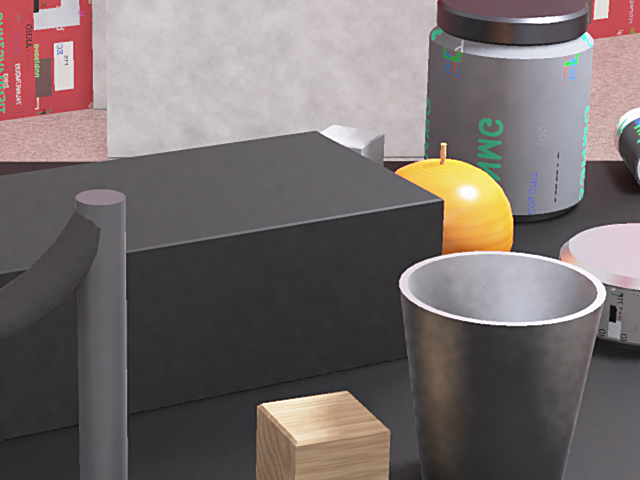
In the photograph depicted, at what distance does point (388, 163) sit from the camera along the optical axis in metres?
1.250

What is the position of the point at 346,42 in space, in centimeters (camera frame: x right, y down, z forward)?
(4.9, -36.5, 402.2)

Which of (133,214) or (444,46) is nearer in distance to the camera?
(133,214)

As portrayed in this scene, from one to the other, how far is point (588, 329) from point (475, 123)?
0.335 metres

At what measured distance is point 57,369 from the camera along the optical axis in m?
0.890

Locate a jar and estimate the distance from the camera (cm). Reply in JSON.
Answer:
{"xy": [513, 97], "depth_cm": 112.9}

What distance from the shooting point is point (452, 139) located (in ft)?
3.775

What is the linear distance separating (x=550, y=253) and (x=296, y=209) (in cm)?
21.4

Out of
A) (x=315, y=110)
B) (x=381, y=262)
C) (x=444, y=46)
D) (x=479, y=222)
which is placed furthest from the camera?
(x=315, y=110)

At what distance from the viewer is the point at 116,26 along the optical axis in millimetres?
3978

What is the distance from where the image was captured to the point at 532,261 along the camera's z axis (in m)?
0.869

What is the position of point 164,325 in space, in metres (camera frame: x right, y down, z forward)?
(-0.065, 0.036, 0.910)

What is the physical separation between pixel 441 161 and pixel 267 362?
0.503ft

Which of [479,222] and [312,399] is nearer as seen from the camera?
[312,399]

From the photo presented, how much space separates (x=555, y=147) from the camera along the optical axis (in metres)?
1.145

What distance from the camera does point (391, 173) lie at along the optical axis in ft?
3.262

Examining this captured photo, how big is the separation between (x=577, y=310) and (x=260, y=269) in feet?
0.476

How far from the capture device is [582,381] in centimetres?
83.3
